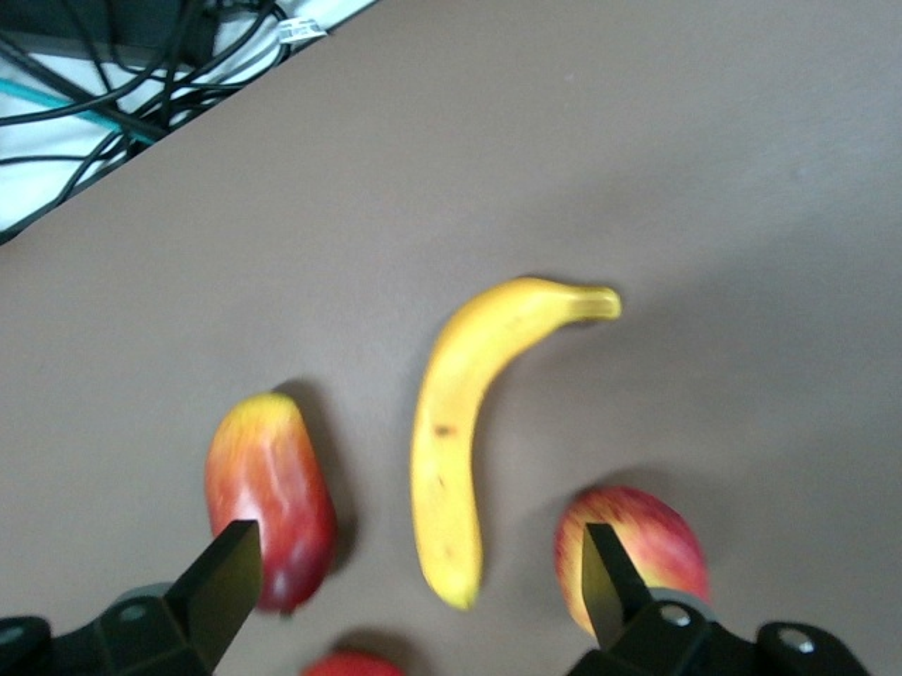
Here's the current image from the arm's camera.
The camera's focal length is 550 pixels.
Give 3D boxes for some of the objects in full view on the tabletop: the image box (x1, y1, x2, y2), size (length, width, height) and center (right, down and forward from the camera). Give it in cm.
- yellow banana: [410, 277, 620, 610]; [18.1, 7.5, 3.9]; [1.5, 4.6, 29.1] cm

